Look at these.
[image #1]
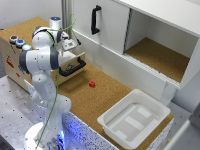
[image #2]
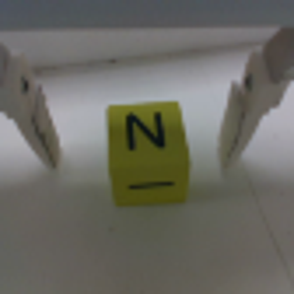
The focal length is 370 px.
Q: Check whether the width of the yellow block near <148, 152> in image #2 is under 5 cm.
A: yes
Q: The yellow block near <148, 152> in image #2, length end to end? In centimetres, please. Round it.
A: 4
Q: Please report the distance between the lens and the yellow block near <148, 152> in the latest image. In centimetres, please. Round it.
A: 15
